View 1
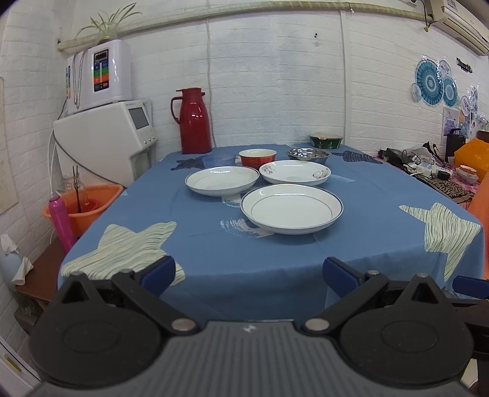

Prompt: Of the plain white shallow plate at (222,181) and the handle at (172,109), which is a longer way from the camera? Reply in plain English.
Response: Depth comparison of the plain white shallow plate at (222,181) and the handle at (172,109): the farther is the handle.

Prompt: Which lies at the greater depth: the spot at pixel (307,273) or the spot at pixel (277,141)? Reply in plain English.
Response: Of the pair the spot at pixel (307,273) and the spot at pixel (277,141), the one farther out is the spot at pixel (277,141).

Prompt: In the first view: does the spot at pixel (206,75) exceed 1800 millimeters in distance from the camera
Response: No

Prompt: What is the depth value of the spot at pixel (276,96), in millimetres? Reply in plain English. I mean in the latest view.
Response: The spot at pixel (276,96) has a depth from the camera of 1009 millimeters.

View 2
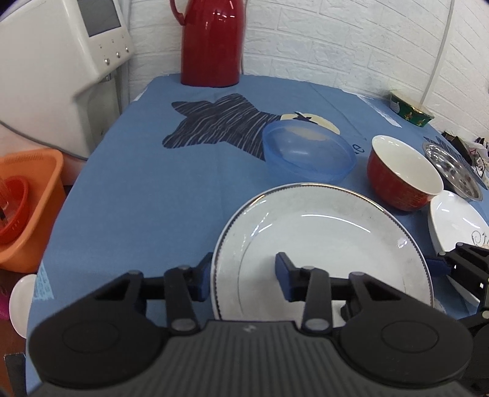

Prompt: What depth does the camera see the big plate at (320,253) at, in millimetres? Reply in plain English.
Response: The big plate at (320,253) has a depth from the camera of 179 millimeters.

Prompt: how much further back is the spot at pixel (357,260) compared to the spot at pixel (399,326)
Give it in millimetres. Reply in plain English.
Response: In this image, the spot at pixel (357,260) is behind the spot at pixel (399,326) by roughly 127 millimeters.

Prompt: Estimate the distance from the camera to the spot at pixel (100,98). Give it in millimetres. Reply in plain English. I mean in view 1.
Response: The depth at the spot at pixel (100,98) is 716 millimeters.

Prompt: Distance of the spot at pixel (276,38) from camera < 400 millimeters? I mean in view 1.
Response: No

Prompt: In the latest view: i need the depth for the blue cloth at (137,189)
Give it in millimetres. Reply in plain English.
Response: Measured from the camera, the blue cloth at (137,189) is 211 millimeters away.

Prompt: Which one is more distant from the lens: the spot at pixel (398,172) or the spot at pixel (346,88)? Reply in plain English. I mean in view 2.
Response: For the spot at pixel (398,172) versus the spot at pixel (346,88), the deeper object is the spot at pixel (346,88).

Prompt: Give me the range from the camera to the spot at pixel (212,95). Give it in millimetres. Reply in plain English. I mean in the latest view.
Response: The spot at pixel (212,95) sits 399 millimeters from the camera.

